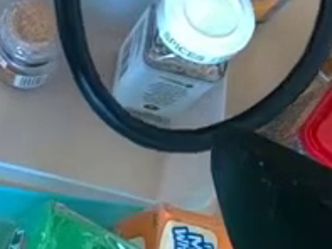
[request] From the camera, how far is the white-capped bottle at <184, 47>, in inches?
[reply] About 10.1 inches
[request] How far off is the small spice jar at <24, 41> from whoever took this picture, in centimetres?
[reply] About 28.0 centimetres
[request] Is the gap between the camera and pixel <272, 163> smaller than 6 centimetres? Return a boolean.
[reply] False
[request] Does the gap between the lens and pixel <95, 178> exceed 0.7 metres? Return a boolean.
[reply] False
